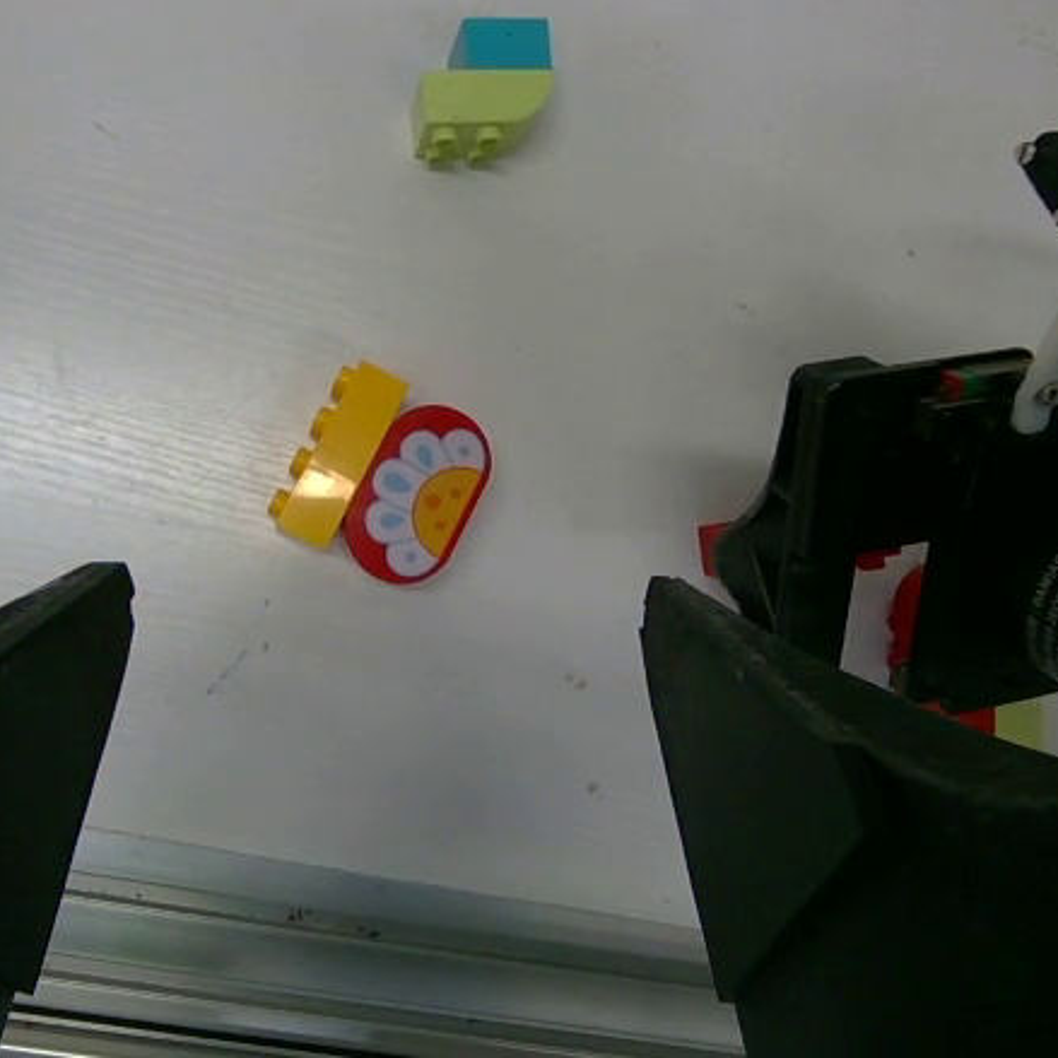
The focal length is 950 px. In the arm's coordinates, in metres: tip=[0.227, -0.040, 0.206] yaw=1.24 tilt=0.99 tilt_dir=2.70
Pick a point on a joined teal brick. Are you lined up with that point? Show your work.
Joined teal brick: at (492, 44)
Going straight down, the gripper lands at: (317, 588)
Offset right in the image: about 0.056 m
Offset up in the image: about 0.192 m
Image right, in the arm's axes = (cos(yaw), sin(yaw)) = (cos(1.24), sin(1.24)) = (0.325, 0.946)
Image up, in the arm's axes = (-sin(yaw), cos(yaw)) = (-0.946, 0.325)
Move = offset right * image right + offset up * image up = 0.056 * (0.325, 0.946) + 0.192 * (-0.946, 0.325) = (-0.163, 0.115) m
New position = tip + move = (0.227, -0.040) + (-0.163, 0.115) = (0.064, 0.075) m
Distance to move = sqrt((-0.163)^2 + 0.115^2) = 0.199 m
Lined up (within 0.02 m)? 0.199 >= 0.02, so no
